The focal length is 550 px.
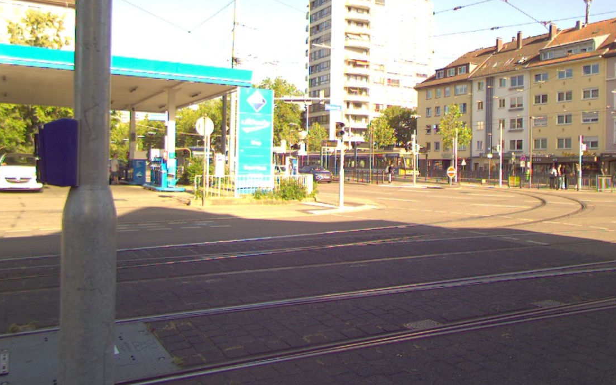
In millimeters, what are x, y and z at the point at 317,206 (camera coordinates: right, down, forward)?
(305, 426, 17686)

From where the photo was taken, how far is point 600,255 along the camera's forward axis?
27.4 ft

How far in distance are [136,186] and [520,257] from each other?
68.8ft

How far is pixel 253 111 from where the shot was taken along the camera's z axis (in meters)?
19.8

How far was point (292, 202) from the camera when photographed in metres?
18.5

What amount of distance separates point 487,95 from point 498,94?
1.82 metres

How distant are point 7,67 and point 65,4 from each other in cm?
2366

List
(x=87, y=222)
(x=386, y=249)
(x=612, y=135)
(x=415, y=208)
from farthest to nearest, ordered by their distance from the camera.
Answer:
(x=612, y=135) → (x=415, y=208) → (x=87, y=222) → (x=386, y=249)

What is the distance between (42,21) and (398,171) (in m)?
35.4

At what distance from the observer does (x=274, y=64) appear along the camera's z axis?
33.1 metres

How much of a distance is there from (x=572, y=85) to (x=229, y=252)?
67.1m

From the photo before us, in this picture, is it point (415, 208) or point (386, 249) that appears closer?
point (386, 249)

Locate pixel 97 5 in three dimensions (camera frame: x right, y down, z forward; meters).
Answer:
(-0.66, -0.56, 1.72)

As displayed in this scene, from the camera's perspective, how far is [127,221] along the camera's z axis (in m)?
13.3

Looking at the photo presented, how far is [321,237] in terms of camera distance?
9976 mm

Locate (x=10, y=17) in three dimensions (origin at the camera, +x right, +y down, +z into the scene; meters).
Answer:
(-29.92, -17.01, 56.09)

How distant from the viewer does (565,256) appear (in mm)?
8159

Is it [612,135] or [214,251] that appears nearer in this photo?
[214,251]

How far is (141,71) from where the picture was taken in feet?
72.1

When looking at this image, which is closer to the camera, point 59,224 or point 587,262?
point 587,262

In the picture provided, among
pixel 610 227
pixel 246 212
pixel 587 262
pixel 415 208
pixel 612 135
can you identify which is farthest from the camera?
pixel 612 135

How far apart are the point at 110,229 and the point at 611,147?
61518 mm

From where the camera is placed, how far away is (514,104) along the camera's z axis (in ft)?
238
